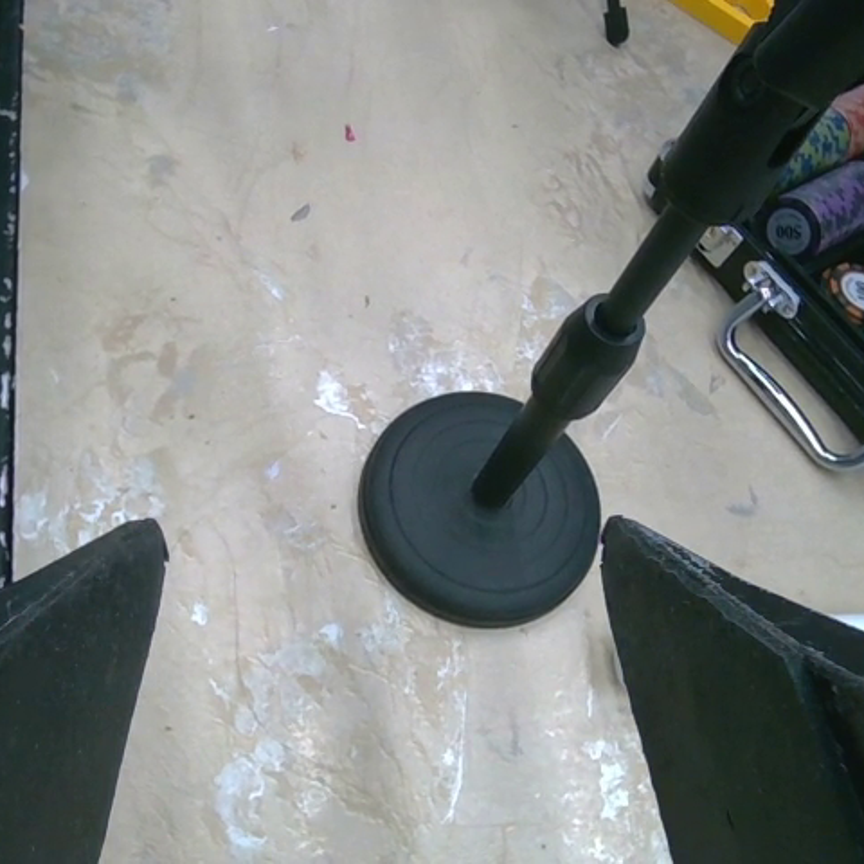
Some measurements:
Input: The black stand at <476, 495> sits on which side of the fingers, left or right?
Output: right
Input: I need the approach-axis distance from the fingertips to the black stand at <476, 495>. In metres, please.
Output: about 0.134 metres
